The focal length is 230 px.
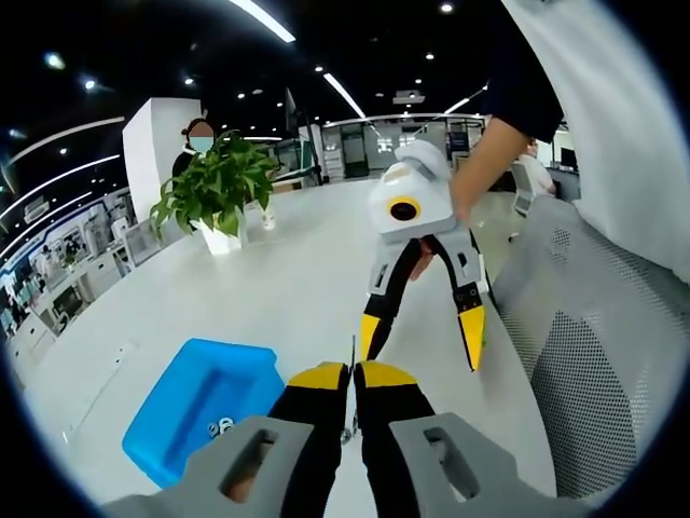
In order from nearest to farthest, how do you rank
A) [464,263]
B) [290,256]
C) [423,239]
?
[464,263] < [423,239] < [290,256]

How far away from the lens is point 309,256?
497mm

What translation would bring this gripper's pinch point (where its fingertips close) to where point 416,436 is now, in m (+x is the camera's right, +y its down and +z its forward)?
(0.015, -0.010, -0.069)

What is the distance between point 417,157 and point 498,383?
228mm

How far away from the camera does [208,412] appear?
0.165 metres

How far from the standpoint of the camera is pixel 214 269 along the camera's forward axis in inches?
20.22

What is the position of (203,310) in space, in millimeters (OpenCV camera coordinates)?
(-266, 91, 348)

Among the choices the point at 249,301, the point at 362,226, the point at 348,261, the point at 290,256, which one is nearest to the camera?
the point at 249,301

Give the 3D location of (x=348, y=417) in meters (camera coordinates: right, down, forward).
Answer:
(0.000, 0.138, 0.167)

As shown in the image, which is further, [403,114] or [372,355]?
[403,114]

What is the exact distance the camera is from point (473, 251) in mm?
177

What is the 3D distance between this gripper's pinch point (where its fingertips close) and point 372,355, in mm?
88

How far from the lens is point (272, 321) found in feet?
1.011

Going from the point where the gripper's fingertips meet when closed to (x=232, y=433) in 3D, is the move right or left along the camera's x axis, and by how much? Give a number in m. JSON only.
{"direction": "left", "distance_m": 0.037}

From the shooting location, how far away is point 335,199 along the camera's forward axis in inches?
41.95

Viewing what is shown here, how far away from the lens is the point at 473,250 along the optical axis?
0.584 ft

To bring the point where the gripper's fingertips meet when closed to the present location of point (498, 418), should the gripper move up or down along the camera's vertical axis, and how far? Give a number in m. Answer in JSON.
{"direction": "down", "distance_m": 0.078}

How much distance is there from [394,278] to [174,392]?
26.4 centimetres

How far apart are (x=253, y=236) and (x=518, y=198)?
2.317m

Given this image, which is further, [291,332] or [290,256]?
[290,256]

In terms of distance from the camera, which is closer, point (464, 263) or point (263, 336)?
point (464, 263)

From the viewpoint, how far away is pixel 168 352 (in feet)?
0.812

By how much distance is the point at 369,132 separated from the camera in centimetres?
502.7

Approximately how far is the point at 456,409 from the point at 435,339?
0.305 ft

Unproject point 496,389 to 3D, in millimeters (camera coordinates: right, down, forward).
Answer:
(140, 122, 157)

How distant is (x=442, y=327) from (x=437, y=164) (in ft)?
0.604

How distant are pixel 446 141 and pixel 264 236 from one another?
5.897m
